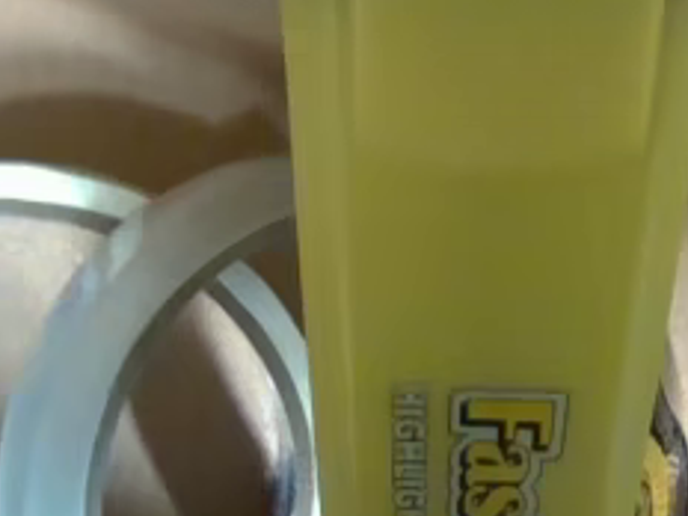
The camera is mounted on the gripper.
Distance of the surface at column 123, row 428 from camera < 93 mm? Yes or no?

no

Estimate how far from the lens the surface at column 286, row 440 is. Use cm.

about 16.2 cm

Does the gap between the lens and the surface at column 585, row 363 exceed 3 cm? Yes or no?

yes

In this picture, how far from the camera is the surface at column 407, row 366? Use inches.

about 2.7 in

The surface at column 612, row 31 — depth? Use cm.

about 5.8 cm

